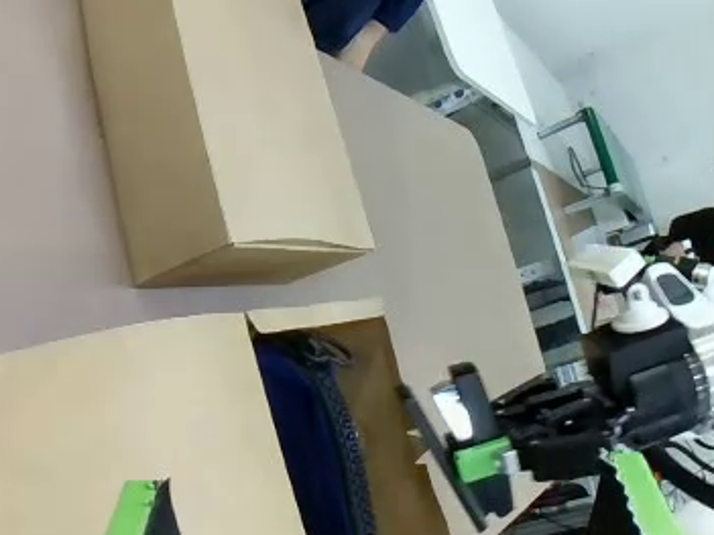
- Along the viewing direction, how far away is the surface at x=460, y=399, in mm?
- That's 481 millimeters.
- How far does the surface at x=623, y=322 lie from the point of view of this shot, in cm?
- 48.7 centimeters from the camera.
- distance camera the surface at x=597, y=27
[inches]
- 120.6 inches from the camera.
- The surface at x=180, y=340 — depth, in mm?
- Close to 374 millimeters.
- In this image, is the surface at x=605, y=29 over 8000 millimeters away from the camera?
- no
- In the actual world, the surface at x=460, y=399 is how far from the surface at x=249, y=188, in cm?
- I get 19.5 centimeters.
